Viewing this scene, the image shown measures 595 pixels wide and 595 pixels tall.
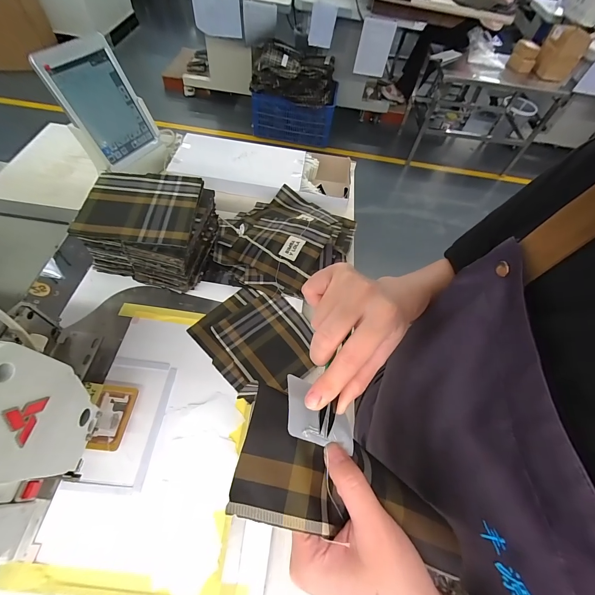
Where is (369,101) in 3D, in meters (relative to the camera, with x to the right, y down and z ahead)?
(0.594, -1.609, 2.458)

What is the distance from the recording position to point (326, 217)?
625 millimetres

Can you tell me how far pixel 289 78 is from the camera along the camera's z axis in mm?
1869

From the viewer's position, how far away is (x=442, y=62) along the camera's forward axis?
1996 mm

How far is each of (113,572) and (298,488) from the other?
330 millimetres

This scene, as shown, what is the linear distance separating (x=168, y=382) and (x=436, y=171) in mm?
2612

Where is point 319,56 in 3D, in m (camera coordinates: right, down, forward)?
(0.155, -1.672, 2.078)

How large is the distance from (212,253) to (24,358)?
1.243 feet

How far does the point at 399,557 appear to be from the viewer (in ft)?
0.556

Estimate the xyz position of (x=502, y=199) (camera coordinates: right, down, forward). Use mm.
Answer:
(1534, -733, 2242)

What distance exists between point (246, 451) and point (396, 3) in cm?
249.9

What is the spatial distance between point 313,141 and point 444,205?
1.045 metres

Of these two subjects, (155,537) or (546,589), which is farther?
(155,537)

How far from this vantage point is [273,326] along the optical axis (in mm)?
520

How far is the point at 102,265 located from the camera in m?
0.519

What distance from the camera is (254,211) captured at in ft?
2.196

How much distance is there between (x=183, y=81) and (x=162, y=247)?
8.306 ft

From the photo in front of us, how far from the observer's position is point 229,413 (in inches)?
17.26

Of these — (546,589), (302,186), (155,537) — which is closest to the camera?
(546,589)

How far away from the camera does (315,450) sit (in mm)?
199

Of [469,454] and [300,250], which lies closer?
[469,454]

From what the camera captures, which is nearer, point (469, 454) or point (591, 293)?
point (591, 293)

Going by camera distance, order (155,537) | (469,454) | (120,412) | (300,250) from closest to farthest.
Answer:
(469,454) < (155,537) < (120,412) < (300,250)
